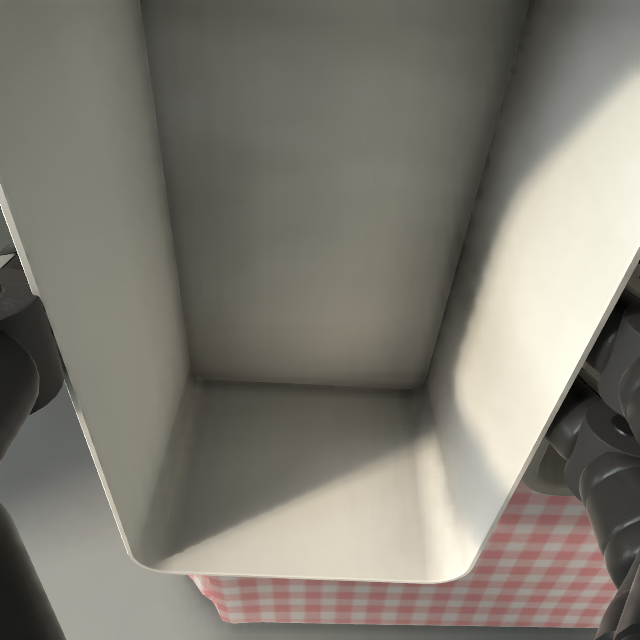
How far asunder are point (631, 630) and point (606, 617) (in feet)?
0.13

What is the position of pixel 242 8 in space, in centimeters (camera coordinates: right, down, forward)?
(-2.2, -9.0, 17.2)

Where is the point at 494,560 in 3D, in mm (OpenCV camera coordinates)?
(131, 180, 447)

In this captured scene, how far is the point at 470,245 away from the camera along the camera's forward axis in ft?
0.73

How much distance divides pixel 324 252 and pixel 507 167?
0.250 ft

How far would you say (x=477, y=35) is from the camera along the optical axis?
0.579 ft

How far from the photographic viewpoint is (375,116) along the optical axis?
0.19m

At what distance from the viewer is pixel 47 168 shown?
0.412 feet

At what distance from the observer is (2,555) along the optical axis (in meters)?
0.08

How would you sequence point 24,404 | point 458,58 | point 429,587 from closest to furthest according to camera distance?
point 24,404
point 458,58
point 429,587

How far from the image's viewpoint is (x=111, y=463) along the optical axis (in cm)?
18.2

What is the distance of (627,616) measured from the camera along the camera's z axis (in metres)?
0.08

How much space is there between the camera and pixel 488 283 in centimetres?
20.1

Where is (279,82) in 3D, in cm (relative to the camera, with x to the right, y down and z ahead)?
(-1.3, -7.5, 18.7)

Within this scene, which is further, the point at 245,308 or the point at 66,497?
the point at 66,497

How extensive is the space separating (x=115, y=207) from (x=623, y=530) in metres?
0.15

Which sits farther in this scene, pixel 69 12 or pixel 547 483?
pixel 547 483

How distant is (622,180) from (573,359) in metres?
0.04

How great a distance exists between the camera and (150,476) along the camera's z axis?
0.747ft

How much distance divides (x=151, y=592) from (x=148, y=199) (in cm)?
50.3

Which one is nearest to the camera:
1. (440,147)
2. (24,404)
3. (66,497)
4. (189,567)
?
(24,404)

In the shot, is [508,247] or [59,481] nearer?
[508,247]

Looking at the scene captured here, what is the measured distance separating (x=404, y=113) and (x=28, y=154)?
11.9 cm
